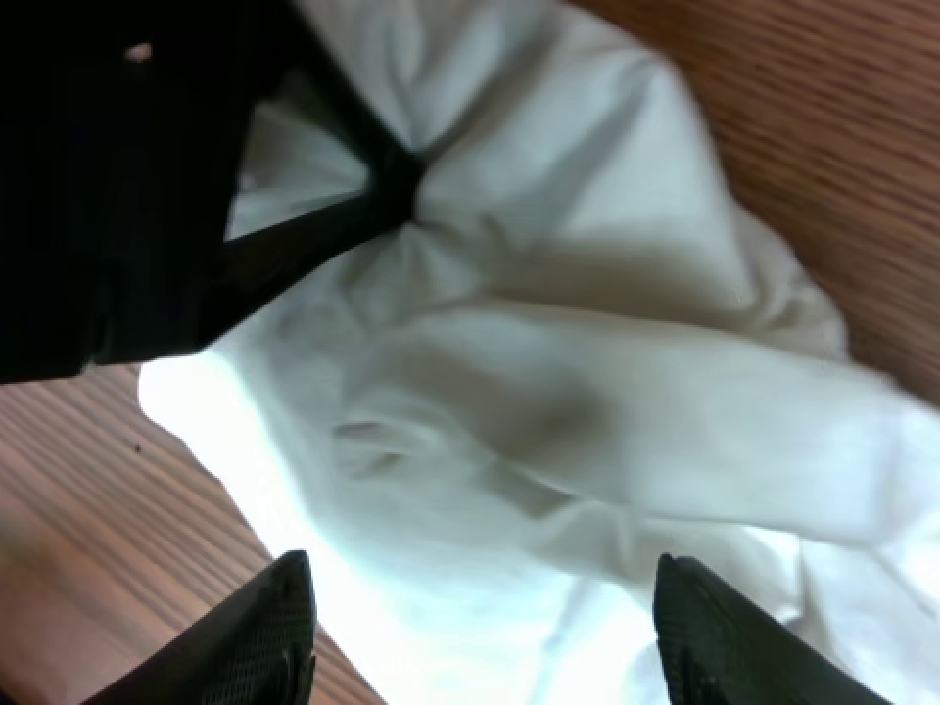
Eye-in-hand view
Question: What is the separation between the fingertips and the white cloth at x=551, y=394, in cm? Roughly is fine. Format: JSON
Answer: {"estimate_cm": 5}

